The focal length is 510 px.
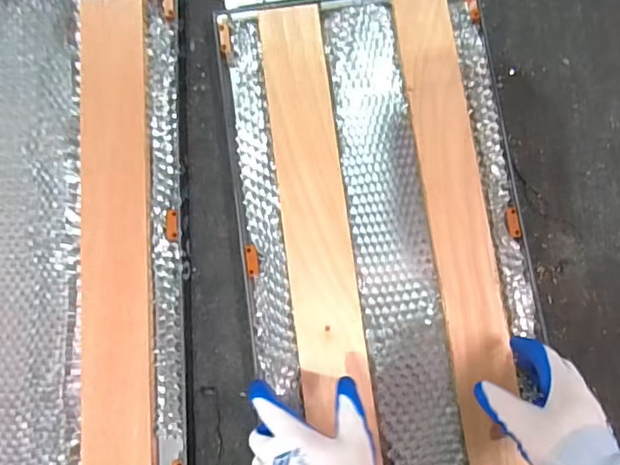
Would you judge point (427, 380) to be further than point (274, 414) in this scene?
Yes

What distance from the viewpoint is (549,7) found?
565 millimetres

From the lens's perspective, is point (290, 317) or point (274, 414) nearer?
point (274, 414)

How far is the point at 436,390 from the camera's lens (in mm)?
488

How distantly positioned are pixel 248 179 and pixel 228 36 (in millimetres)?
163

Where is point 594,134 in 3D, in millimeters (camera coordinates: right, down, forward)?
(313, -109, 528)

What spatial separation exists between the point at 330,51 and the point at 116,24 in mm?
235

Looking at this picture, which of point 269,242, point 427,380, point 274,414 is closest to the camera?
point 274,414

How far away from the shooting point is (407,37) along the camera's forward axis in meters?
0.562

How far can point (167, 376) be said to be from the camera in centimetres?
53.6

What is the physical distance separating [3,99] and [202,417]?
405 mm

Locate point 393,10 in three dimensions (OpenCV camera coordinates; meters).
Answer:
(0.095, -0.245, 0.574)

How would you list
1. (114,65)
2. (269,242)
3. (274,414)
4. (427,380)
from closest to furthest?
1. (274,414)
2. (427,380)
3. (269,242)
4. (114,65)

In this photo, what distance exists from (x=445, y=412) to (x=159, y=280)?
323mm

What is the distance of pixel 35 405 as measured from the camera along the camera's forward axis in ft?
1.758

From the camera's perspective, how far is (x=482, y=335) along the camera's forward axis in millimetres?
488

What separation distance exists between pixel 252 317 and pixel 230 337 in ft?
0.108

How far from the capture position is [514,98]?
0.550m

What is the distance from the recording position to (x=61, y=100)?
603 mm

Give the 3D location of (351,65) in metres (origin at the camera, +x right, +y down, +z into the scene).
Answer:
(0.049, -0.184, 0.574)

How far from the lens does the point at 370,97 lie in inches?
22.32

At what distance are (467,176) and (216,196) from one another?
270 mm

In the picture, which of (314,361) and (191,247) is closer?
(314,361)
